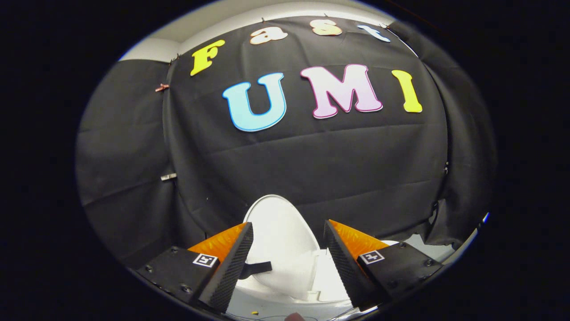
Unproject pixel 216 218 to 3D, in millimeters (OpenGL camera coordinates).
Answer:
(-497, -407, -856)

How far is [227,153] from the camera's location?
72.8 centimetres

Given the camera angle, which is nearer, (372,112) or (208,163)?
(372,112)

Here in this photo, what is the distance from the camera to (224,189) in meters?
0.786

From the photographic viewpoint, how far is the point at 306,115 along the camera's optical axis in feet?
2.100

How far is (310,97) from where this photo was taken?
614mm

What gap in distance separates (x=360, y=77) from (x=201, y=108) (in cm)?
89.5

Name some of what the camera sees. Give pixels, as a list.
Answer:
- copper-coloured pin (162,87)

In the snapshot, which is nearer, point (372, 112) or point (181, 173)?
point (372, 112)

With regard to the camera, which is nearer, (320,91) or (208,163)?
(320,91)

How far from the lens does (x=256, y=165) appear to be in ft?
2.391

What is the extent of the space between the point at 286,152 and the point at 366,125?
423mm

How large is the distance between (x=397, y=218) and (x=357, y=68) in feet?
3.457

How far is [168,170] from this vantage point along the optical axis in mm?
706

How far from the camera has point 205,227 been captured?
2.793 feet

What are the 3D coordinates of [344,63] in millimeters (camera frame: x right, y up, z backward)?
(288, 606, -529)

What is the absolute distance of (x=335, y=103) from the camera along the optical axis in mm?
605

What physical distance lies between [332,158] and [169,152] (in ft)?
3.213
